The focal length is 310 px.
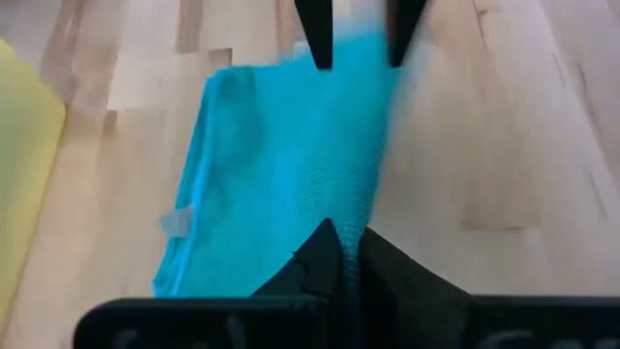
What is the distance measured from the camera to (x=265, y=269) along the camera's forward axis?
0.167m

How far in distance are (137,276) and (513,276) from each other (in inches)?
7.96

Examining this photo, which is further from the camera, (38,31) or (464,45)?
(38,31)

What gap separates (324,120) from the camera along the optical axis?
0.620 feet

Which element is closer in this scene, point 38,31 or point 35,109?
point 35,109

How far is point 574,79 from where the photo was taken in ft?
0.648

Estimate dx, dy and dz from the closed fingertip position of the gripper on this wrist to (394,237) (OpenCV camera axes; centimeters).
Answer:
(3.5, 1.4, 6.2)

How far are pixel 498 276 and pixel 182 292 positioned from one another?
16.5 cm

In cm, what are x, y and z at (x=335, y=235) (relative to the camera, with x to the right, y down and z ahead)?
(0.7, 1.7, 9.1)

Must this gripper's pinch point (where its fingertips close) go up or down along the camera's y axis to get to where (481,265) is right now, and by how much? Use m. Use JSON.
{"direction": "down", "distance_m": 0.027}

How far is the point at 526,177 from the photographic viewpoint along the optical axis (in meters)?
0.178

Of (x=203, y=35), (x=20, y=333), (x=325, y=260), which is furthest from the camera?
(x=203, y=35)

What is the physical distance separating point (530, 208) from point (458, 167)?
0.043 m

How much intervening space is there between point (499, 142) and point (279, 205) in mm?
136

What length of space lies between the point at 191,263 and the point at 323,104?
0.393ft

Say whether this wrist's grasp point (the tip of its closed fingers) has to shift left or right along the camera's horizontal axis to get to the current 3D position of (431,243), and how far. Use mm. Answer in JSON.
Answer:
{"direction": "right", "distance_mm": 54}

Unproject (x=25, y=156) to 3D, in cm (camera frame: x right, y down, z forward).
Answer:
(-17.2, -1.3, 18.6)

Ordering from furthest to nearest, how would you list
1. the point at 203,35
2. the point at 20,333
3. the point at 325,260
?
the point at 203,35, the point at 20,333, the point at 325,260

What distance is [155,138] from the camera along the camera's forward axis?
20.4 cm

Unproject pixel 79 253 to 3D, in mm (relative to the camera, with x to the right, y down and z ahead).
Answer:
(-135, 44, 180)

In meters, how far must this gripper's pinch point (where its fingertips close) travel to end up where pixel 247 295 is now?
0.081

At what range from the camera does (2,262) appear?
173 millimetres

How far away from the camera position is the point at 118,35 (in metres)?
0.238

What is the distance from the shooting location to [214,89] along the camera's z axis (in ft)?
0.678

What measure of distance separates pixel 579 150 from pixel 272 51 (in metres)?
0.203

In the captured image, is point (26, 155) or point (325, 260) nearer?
point (325, 260)

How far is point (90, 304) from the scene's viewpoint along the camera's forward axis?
0.557ft
